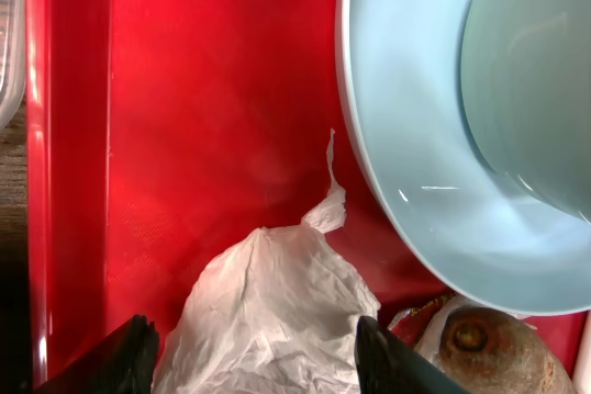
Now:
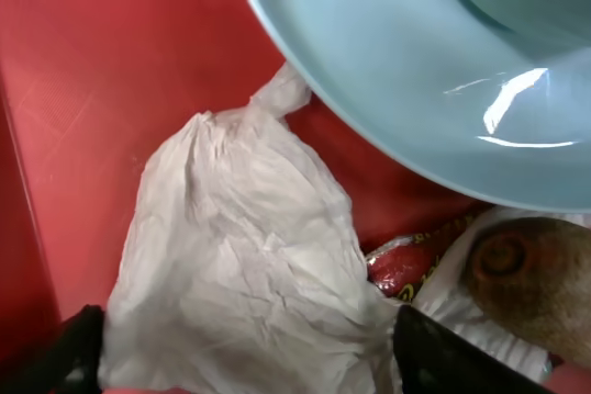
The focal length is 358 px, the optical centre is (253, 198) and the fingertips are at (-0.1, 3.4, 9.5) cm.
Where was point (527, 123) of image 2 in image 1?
[492, 236]
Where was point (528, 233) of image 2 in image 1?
[490, 323]
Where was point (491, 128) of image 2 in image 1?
[471, 237]
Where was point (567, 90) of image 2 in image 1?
[519, 220]
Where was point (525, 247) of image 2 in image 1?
[488, 333]
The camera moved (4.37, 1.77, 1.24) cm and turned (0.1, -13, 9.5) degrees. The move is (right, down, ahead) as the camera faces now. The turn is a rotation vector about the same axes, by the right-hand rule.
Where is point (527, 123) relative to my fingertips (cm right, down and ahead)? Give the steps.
Match in image 1: (492, 236)
Lens distortion: small
Corrected for the turn = (492, 236) rotated by (-0.1, 13, -9.5) degrees = (637, 189)
Shift in x = 637 - 527 = 110 px
Pixels from centre = 637 - 253 = 384 px
Depth = (focal length * move right - pixels from centre * move ahead) / shift = (358 * 4.37 - 384 * 1.24) / 110 = (1564.46 - 476.16) / 110 = 1088.3 / 110 = 9.9 cm
Right of the camera ~ 7.8 cm
Down from the camera ~ -2.1 cm
From the fingertips = (right, down, depth) - fingertips = (7.8, -2.1, 9.9) - (-0.1, 3.4, 9.5) = (7.9, -5.5, 0.4) cm
If I closed now, would that point be between the fingertips? no
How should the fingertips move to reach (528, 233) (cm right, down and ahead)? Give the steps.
Match in image 1: (490, 323)
Lens distortion: small
Corrected for the turn = (490, 323) rotated by (-0.1, 13, -9.5) degrees = (654, 294)
Shift in x = 654 - 528 = 126 px
Pixels from centre = 654 - 253 = 401 px
Depth = (focal length * move right - pixels from centre * move ahead) / shift = (358 * 4.37 - 401 * 1.24) / 126 = (1564.46 - 497.24) / 126 = 1067.22 / 126 = 8.5 cm
Right of the camera = (x - centre x) * depth / focal length = (528 - 253) * 8.5 / 358 = 6.5 cm
Down from the camera = (y - centre y) * depth / focal length = (233 - 198) * 8.5 / 358 = 0.8 cm
From the fingertips = (right, down, depth) - fingertips = (6.5, 0.8, 8.5) - (-0.1, 3.4, 9.5) = (6.6, -2.6, -1.0) cm
If I closed now, would that point be between the fingertips? no
